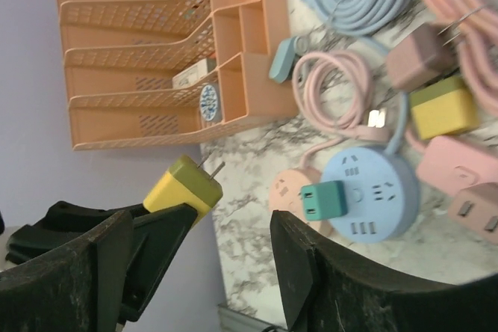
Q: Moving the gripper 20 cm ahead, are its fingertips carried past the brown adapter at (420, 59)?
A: Yep
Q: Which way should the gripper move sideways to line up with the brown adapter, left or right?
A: Right
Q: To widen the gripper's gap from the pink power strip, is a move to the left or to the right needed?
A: Left
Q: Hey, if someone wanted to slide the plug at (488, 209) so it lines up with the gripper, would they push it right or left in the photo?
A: Left
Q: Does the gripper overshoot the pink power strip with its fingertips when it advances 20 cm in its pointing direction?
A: Yep
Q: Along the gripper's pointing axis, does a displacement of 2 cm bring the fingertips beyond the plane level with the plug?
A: Nope
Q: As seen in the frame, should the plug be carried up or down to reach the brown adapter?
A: Up
